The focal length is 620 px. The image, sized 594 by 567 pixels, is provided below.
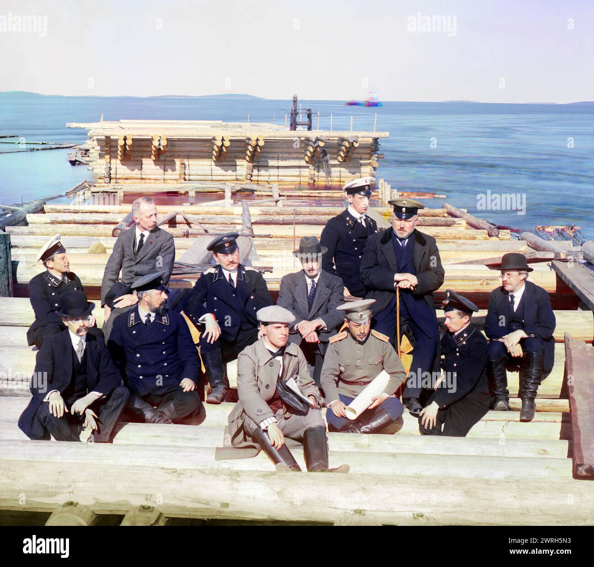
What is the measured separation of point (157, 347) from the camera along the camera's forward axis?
6395mm

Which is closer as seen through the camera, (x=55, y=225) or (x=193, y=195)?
(x=55, y=225)

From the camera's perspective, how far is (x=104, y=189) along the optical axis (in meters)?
24.5

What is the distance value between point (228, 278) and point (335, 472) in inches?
110

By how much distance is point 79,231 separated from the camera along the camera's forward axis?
1330 centimetres

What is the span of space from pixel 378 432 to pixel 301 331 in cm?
131

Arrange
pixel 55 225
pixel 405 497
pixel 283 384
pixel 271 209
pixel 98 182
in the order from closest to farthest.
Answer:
pixel 405 497 → pixel 283 384 → pixel 55 225 → pixel 271 209 → pixel 98 182

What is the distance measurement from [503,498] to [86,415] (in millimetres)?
3715

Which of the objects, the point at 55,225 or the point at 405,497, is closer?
the point at 405,497

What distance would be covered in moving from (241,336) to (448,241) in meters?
6.90

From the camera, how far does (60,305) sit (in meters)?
6.51

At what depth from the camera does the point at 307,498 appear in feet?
16.0

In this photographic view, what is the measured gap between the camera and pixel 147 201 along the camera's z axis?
23.5 feet

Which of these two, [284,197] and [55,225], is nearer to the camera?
[55,225]

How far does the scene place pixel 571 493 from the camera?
485cm

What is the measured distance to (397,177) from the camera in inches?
2926

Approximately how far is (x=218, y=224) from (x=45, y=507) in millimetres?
10395

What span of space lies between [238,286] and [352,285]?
1.53 m

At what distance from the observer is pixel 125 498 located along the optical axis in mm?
4965

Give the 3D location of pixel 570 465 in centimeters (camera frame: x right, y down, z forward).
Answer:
(238, 159, 538)

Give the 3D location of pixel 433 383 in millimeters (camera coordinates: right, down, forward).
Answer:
(1477, 1080, 6668)

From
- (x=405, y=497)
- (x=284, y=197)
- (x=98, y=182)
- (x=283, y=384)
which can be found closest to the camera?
(x=405, y=497)

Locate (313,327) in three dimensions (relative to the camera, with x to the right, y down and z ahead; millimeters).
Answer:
(173, 468, 6594)
